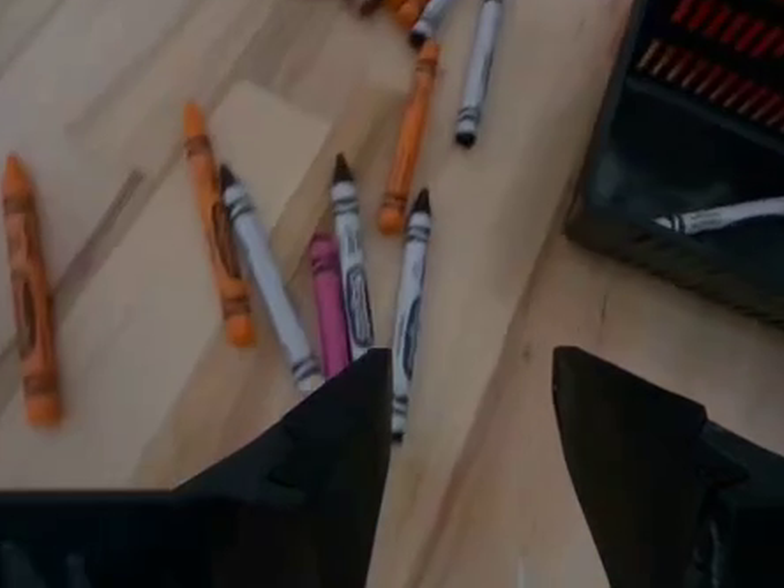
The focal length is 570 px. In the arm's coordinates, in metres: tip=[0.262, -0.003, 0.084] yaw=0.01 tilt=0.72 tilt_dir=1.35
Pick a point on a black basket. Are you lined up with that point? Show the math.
Black basket: at (767, 105)
Going straight down, the gripper lands at: (405, 422)
Gap right in the picture ≈ 0.149 m
Gap up in the picture ≈ 0.131 m
Picture right, in the arm's axes = (cos(yaw), sin(yaw)) = (cos(0.01), sin(0.01)) = (1.000, 0.010)
Picture up, in the arm's axes = (-sin(yaw), cos(yaw)) = (-0.010, 1.000)
Move = gap right · picture right + gap up · picture up = 0.149 · (1.000, 0.010) + 0.131 · (-0.010, 1.000) = (0.148, 0.132) m
Target = tip + move = (0.262, -0.003) + (0.148, 0.132) = (0.410, 0.129) m
Length of the move = √(0.148² + 0.132²) = 0.198 m
Lined up (within 0.02 m)? 0.198 ≥ 0.02, so no
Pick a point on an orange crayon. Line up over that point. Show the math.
Orange crayon: at (198, 145)
Going straight down, the gripper lands at: (405, 422)
Gap right in the picture ≈ -0.077 m
Gap up in the picture ≈ 0.094 m
Picture right, in the arm's axes = (cos(yaw), sin(yaw)) = (cos(0.01), sin(0.01)) = (1.000, 0.010)
Picture up, in the arm's axes = (-sin(yaw), cos(yaw)) = (-0.010, 1.000)
Move = gap right · picture right + gap up · picture up = -0.077 · (1.000, 0.010) + 0.094 · (-0.010, 1.000) = (-0.078, 0.093) m
Target = tip + move = (0.262, -0.003) + (-0.078, 0.093) = (0.184, 0.090) m
Length of the move = √((-0.078)² + 0.093²) = 0.121 m
Lined up already (within 0.02 m)? 0.121 ≥ 0.02, so no
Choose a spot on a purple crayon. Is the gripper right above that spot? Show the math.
Purple crayon: at (324, 249)
Going straight down, the gripper lands at: (405, 422)
Gap right in the picture ≈ -0.031 m
Gap up in the picture ≈ 0.057 m
Picture right, in the arm's axes = (cos(yaw), sin(yaw)) = (cos(0.01), sin(0.01)) = (1.000, 0.010)
Picture up, in the arm's axes = (-sin(yaw), cos(yaw)) = (-0.010, 1.000)
Move = gap right · picture right + gap up · picture up = -0.031 · (1.000, 0.010) + 0.057 · (-0.010, 1.000) = (-0.032, 0.057) m
Target = tip + move = (0.262, -0.003) + (-0.032, 0.057) = (0.230, 0.054) m
Length of the move = √((-0.032)² + 0.057²) = 0.065 m
Lined up (within 0.02 m)? 0.065 ≥ 0.02, so no
